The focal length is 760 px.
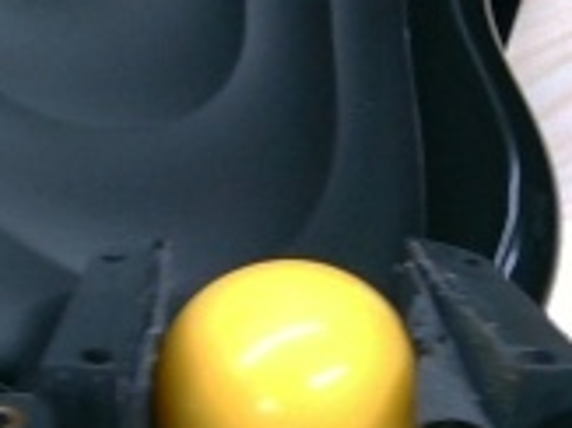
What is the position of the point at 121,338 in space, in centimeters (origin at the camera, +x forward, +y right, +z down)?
(7.7, -1.7, 1.3)

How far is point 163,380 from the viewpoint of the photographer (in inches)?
3.41

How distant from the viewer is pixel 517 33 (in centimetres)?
31.8

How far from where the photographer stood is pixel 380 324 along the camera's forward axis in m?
0.088

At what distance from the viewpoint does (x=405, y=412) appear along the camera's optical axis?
86mm

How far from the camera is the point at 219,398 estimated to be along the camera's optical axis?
0.082 metres

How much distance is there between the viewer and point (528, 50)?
0.313 m

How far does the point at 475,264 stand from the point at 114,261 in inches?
1.81

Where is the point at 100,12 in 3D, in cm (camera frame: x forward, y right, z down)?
(13.9, -3.4, -3.7)

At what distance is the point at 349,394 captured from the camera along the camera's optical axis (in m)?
0.082

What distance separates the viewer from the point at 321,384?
81mm

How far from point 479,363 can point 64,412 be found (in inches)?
1.70

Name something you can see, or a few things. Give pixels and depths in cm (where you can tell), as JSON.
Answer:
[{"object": "black wavy tray", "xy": [5, 71]}, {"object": "yellow ball", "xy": [289, 394], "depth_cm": 8.1}]
